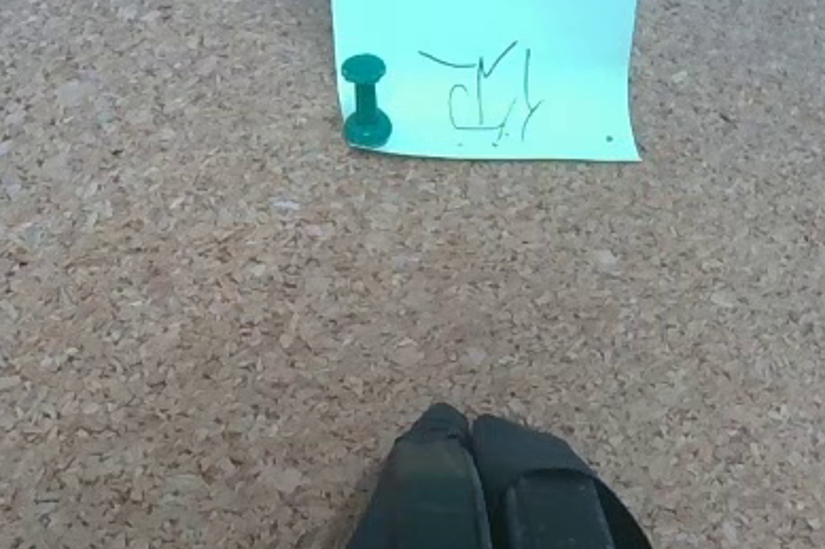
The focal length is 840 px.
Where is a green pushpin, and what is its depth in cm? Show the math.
Location: (363, 96)
Endpoints: (365, 53), (368, 147)
Span in pixels = √((368 − 365)² + (147 − 53)²) = 94 px
Actual span ≈ 1.4 cm
Distance = focal length × actual span / span in pixels = 840 × 1.4 / 94 = 12.5 cm
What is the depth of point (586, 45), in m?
0.148
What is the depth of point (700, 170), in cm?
14.6
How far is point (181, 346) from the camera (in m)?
0.110
